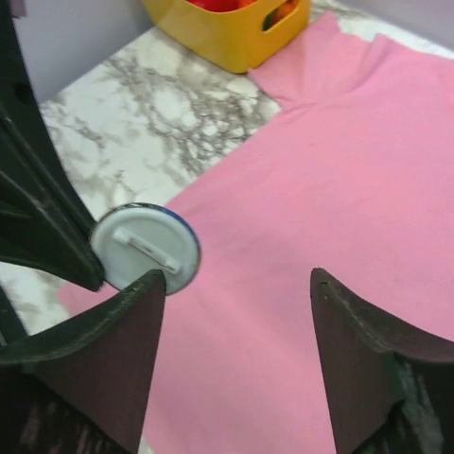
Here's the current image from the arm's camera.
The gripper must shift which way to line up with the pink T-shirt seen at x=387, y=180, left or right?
Right.
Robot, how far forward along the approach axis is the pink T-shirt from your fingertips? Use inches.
Approx. 10.6 inches.
